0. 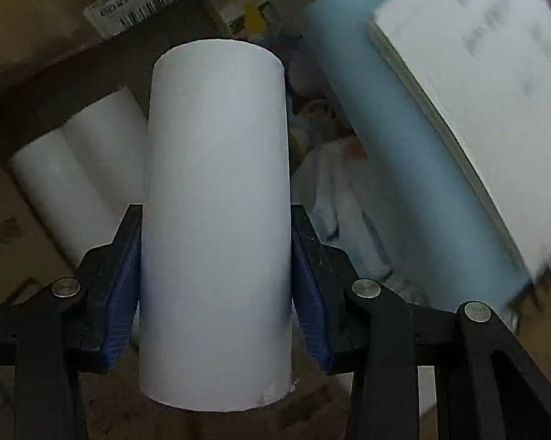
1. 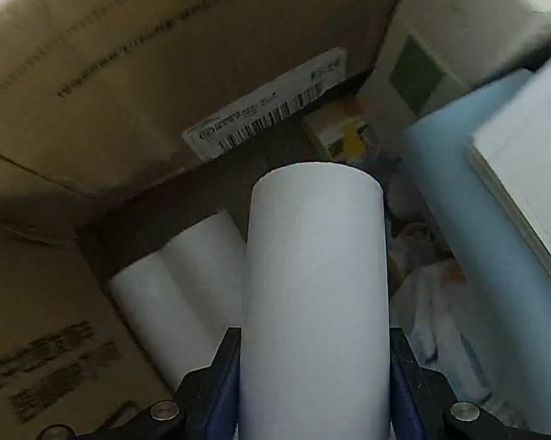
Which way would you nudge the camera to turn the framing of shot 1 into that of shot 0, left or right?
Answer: right
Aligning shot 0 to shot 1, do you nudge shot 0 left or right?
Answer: right
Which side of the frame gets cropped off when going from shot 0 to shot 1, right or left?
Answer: right
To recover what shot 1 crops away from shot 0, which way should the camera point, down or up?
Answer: down
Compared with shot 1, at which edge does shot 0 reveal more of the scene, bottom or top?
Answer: bottom
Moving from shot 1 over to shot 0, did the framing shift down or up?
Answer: down
